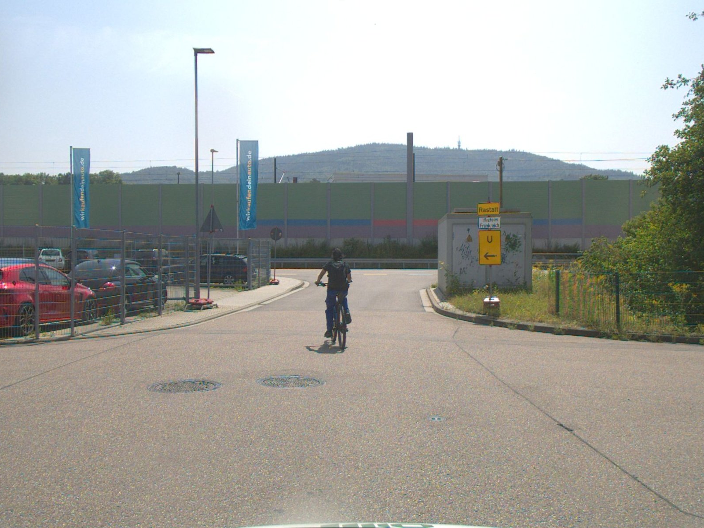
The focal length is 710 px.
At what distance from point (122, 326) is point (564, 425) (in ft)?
38.0

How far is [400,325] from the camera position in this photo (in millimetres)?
16183

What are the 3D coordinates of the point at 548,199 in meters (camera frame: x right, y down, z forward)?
(16.30, -5.10, 59.30)

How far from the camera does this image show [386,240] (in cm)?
6054

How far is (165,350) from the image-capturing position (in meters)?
11.4

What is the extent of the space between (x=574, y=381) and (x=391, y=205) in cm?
5202

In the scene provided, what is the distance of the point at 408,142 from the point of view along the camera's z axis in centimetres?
6031

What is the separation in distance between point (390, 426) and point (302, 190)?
55.6 m

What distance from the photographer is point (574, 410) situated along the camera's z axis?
7.32 m

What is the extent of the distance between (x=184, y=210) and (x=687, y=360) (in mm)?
55565

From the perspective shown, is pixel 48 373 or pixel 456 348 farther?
pixel 456 348

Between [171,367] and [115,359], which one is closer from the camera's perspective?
[171,367]

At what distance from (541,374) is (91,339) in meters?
8.53

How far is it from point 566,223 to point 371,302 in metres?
39.4

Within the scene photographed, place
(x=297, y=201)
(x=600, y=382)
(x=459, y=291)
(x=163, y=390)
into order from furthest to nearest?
(x=297, y=201) > (x=459, y=291) > (x=600, y=382) > (x=163, y=390)

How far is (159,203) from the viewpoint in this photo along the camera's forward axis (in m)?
62.7

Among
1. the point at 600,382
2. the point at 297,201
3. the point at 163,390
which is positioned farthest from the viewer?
the point at 297,201

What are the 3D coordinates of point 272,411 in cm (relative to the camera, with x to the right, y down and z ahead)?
(-78, 138, 699)

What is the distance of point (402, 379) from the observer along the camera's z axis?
29.3 ft

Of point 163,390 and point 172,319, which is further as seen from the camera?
point 172,319

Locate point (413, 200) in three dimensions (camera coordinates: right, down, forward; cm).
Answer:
(523, -511, 6043)

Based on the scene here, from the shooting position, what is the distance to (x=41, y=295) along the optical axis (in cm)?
1355

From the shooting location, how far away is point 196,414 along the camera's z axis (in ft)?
22.3
